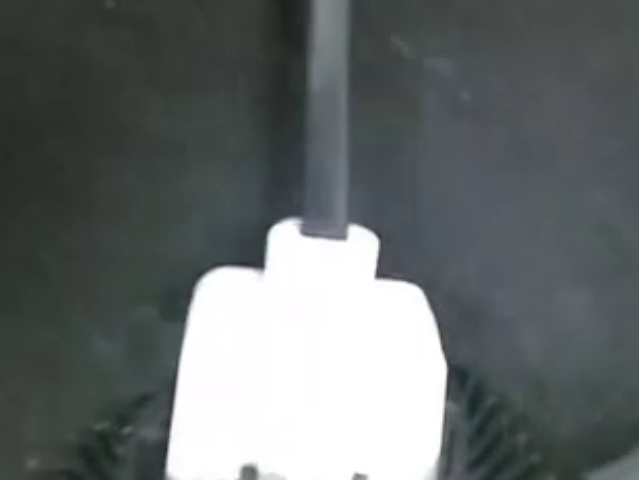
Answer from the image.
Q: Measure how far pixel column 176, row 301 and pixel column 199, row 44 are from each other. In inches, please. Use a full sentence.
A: A straight line from pixel column 176, row 301 to pixel column 199, row 44 would be 1.4 in long.
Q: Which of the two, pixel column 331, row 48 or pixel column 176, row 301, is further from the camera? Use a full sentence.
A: Between pixel column 331, row 48 and pixel column 176, row 301, the more distant from the lens is pixel column 176, row 301.
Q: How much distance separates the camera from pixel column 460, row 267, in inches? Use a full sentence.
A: Pixel column 460, row 267 has a depth from the camera of 4.6 in.
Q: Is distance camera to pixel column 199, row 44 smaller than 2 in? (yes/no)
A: No
